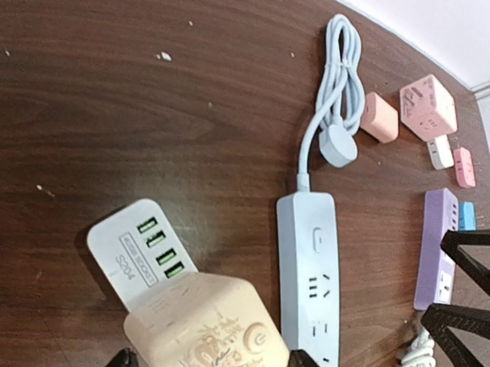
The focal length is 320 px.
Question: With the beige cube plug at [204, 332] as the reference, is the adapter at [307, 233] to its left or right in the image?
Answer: Right

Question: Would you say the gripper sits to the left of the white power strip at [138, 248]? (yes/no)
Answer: No

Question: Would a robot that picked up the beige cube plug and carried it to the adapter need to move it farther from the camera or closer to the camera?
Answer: Farther

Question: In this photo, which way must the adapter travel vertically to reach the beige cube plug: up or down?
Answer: Down

